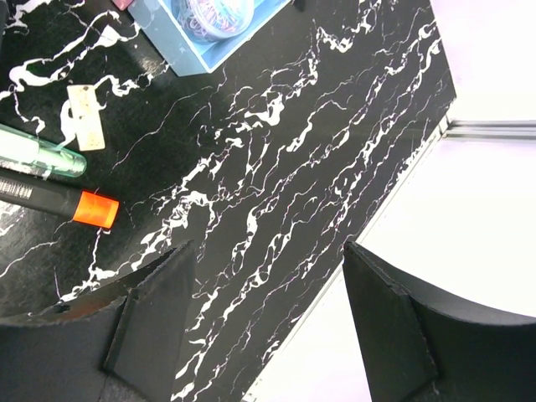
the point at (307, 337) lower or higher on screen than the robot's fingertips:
Lower.
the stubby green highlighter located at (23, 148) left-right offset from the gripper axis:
19.6 centimeters left.
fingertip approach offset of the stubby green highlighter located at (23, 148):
12.0 centimeters.
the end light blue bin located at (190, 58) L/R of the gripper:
Left.
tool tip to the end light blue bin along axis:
19.2 centimeters.
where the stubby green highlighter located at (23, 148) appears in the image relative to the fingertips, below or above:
Above.
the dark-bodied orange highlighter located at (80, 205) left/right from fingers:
16.6 centimeters left.
